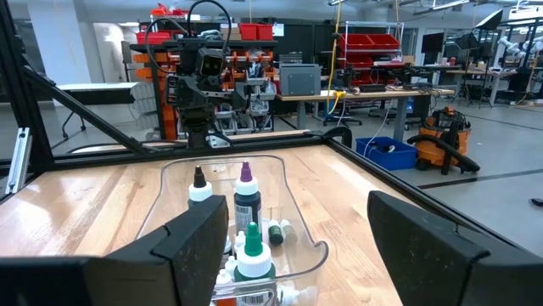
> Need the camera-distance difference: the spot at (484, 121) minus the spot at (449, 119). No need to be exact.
1.6 metres
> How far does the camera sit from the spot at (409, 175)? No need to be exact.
2.5 metres
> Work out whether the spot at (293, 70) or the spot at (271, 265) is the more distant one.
the spot at (293, 70)
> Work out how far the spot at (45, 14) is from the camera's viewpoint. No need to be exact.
4.0 metres
